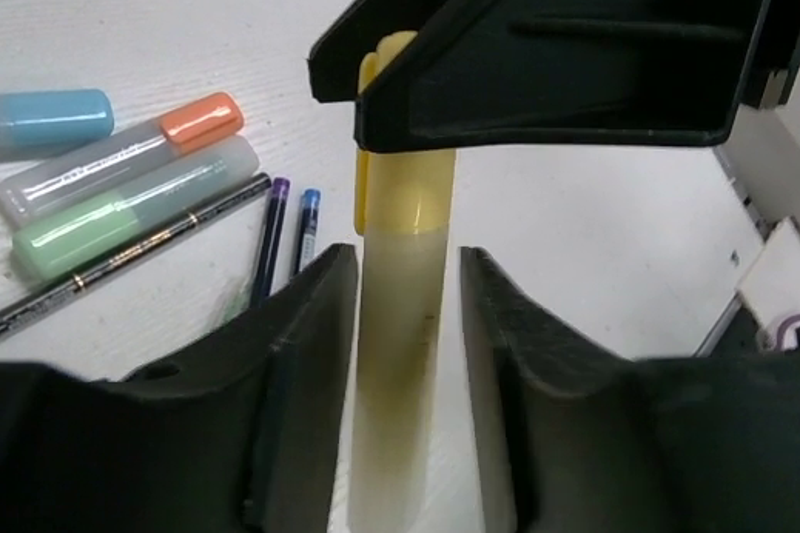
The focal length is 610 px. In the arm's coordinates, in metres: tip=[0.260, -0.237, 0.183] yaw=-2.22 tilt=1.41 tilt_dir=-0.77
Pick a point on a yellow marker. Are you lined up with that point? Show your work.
Yellow marker: pixel (403, 278)
Spot straight below the gripper: (406, 259)
Offset right in the picture ≈ -0.009 m
Offset up in the picture ≈ -0.010 m
Picture right, in the arm's axes = (cos(yaw), sin(yaw)) = (cos(-2.22), sin(-2.22)) = (-0.605, -0.797)
Picture up, in the arm's axes = (-sin(yaw), cos(yaw)) = (0.797, -0.605)
Move = offset right * picture right + offset up * picture up = -0.009 * (-0.605, -0.797) + (-0.010) * (0.797, -0.605) = (-0.003, 0.013) m
Target = tip + move = (0.260, -0.237) + (-0.003, 0.013) = (0.257, -0.224) m
Length of the move = sqrt((-0.003)^2 + 0.013^2) = 0.013 m
Lined up (within 0.02 m)? 0.013 < 0.02, so yes
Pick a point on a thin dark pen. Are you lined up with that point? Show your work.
Thin dark pen: pixel (125, 254)
Spot straight below the gripper: (406, 259)
Offset right in the picture ≈ -0.044 m
Offset up in the picture ≈ 0.046 m
Picture right, in the arm's axes = (cos(yaw), sin(yaw)) = (cos(-2.22), sin(-2.22)) = (-0.605, -0.797)
Picture up, in the arm's axes = (-sin(yaw), cos(yaw)) = (0.797, -0.605)
Move = offset right * picture right + offset up * picture up = -0.044 * (-0.605, -0.797) + 0.046 * (0.797, -0.605) = (0.063, 0.007) m
Target = tip + move = (0.260, -0.237) + (0.063, 0.007) = (0.323, -0.230) m
Length of the move = sqrt(0.063^2 + 0.007^2) = 0.063 m
Lined up (within 0.02 m)? 0.063 >= 0.02, so no
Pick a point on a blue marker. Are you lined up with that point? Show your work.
Blue marker: pixel (25, 119)
Spot straight below the gripper: (406, 259)
Offset right in the picture ≈ -0.097 m
Offset up in the picture ≈ 0.092 m
Picture right, in the arm's axes = (cos(yaw), sin(yaw)) = (cos(-2.22), sin(-2.22)) = (-0.605, -0.797)
Picture up, in the arm's axes = (-sin(yaw), cos(yaw)) = (0.797, -0.605)
Move = offset right * picture right + offset up * picture up = -0.097 * (-0.605, -0.797) + 0.092 * (0.797, -0.605) = (0.132, 0.022) m
Target = tip + move = (0.260, -0.237) + (0.132, 0.022) = (0.392, -0.215) m
Length of the move = sqrt(0.132^2 + 0.022^2) = 0.134 m
Lined up (within 0.02 m)? 0.134 >= 0.02, so no
